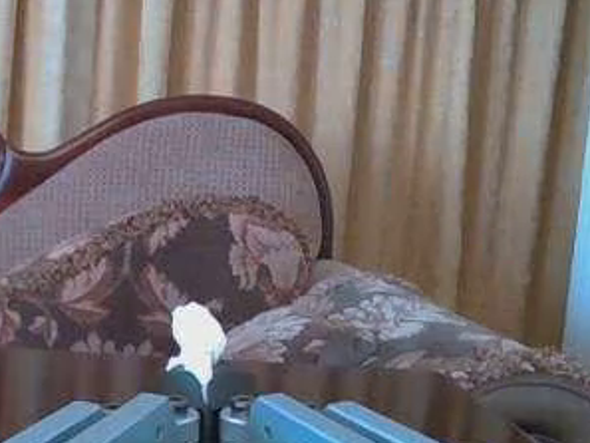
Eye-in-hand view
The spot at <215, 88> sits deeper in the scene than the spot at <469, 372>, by 1.3 metres.
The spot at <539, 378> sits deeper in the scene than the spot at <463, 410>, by 0.5 metres.
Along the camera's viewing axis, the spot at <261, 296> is 1.5 metres out.
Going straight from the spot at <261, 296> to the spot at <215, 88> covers 1.0 metres.
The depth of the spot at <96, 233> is 1.5 metres.
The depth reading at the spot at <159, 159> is 1.7 metres.
